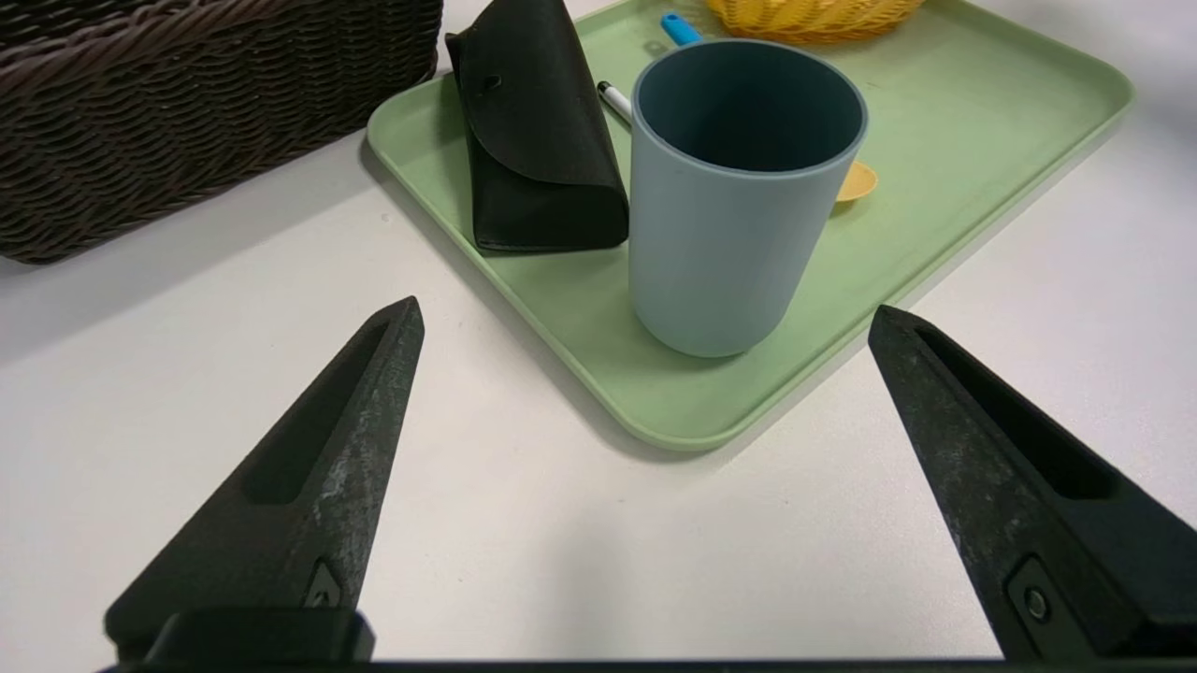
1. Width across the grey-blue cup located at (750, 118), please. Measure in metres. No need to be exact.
0.07m or so.
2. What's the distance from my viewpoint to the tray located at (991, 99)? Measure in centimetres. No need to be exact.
Close to 36cm.
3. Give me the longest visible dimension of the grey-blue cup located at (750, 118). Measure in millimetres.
It's 116mm long.
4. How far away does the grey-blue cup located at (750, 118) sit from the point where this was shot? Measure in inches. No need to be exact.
Somewhere near 9in.
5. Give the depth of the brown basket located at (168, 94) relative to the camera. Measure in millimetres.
255mm from the camera.
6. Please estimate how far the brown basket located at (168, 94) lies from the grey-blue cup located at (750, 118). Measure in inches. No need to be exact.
10in or so.
